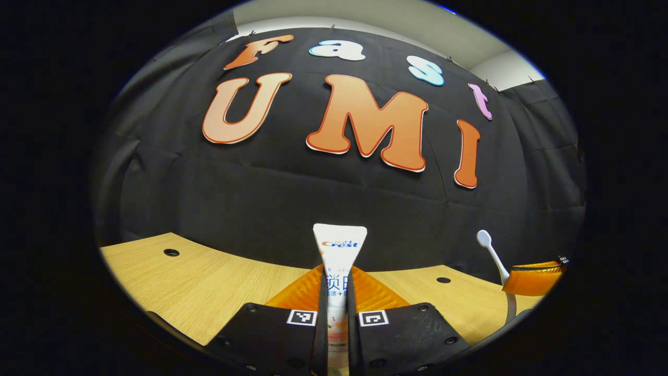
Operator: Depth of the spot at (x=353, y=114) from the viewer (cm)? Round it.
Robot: 48
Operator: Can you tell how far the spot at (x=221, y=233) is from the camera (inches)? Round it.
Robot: 18
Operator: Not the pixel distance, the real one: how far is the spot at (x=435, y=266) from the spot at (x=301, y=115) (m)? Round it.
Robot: 0.84
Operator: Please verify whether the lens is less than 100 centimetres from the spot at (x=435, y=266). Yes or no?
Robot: Yes.
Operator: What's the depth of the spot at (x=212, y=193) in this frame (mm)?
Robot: 447
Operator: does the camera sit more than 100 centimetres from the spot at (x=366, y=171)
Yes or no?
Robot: No.
